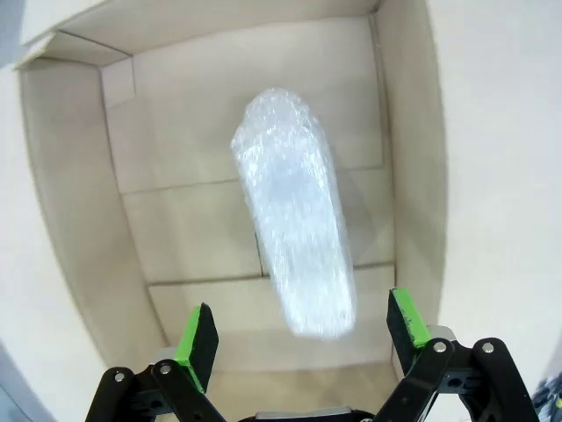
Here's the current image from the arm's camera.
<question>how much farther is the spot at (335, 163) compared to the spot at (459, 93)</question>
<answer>120 mm</answer>
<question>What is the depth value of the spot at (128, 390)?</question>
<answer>83 mm</answer>
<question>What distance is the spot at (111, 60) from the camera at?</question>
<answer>230 mm</answer>
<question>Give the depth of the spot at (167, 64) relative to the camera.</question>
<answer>237 mm</answer>
